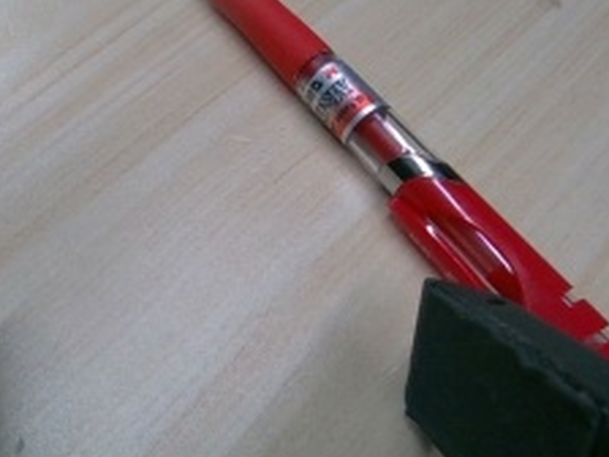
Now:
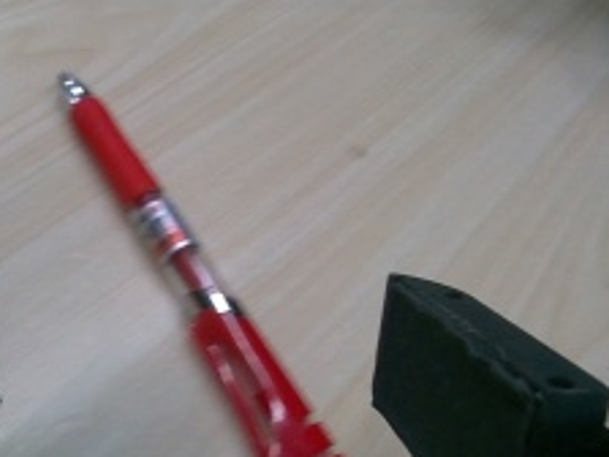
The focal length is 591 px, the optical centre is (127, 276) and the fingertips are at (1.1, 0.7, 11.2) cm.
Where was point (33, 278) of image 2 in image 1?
[190, 168]
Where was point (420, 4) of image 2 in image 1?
out of view
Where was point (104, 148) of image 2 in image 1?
[254, 17]
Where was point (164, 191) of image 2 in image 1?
[335, 54]
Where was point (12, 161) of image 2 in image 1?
[147, 44]
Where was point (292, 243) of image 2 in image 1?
[491, 107]
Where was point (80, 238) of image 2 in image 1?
[239, 118]
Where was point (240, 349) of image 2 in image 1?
[460, 219]
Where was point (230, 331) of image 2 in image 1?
[444, 198]
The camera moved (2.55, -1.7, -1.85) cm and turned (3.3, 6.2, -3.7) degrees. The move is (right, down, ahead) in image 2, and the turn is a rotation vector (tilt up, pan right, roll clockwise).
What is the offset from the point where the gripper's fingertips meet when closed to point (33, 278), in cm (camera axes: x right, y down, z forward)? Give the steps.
Match in image 1: (190, 168)
Lens distortion: small
With the camera's turn undone = (190, 168) rotated by (-3.3, -6.2, 3.7) degrees = (131, 206)
Shift in x = 131 − 33 = 98 px
Pixels from centre = 131 − 127 = 4 px
Depth = (focal length × move right − pixels from centre × move ahead) / shift = (591 × 2.55 − 4 × (-1.85)) / 98 = (1507.05 − (-7.4)) / 98 = 1514.45 / 98 = 15.5 cm
Right of the camera = (x − centre x) × depth / focal length = (33 − 127) × 15.5 / 591 = -2.5 cm
Down from the camera = (y − centre y) × depth / focal length = (278 − 276) × 15.5 / 591 = 0.1 cm
Offset = (right, down, depth) − fingertips = (-2.5, 0.1, 15.5) − (1.1, 0.7, 11.2) = (-3.6, -0.6, 4.3) cm
Would the fingertips close on that exact spot? no
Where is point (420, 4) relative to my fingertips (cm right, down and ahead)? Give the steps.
Match in image 1: out of view, so can't triangulate
Depth by eye ≈ 24.3 cm
Right of the camera ≈ 12.2 cm
Down from the camera ≈ -11.3 cm
Offset = (right, down, depth) − fingertips = (12.2, -11.3, 24.3) − (1.1, 0.7, 11.2) = (11.1, -12.0, 13.1) cm
Would the fingertips close on that exact spot? no
